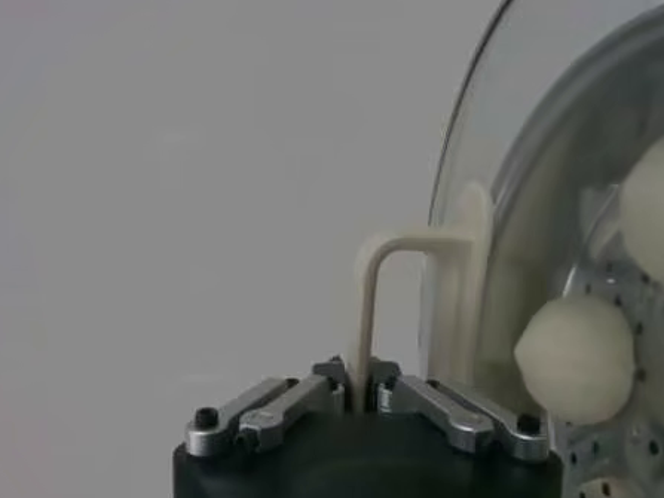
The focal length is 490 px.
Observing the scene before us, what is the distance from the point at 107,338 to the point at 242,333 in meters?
0.135

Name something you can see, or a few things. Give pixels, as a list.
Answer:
- glass cover (489, 149)

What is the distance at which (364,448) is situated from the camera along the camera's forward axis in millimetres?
149

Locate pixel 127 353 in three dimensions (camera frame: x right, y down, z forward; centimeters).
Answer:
(-20.7, 10.5, 49.3)

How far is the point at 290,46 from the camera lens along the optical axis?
1.571ft

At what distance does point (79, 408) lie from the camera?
1.621 feet

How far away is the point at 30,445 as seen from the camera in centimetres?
49.4

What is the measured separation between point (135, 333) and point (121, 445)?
0.383ft

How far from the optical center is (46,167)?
0.475 metres

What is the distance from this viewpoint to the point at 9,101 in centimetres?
46.9

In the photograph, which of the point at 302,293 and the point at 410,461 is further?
the point at 302,293

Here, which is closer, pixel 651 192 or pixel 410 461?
pixel 410 461

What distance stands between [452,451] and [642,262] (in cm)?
15.1

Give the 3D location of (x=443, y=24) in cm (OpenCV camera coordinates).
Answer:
(11.2, -22.5, 48.6)

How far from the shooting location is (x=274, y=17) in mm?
476

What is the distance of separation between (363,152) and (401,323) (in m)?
0.179

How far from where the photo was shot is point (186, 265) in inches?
19.29

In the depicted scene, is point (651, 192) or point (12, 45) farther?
point (12, 45)
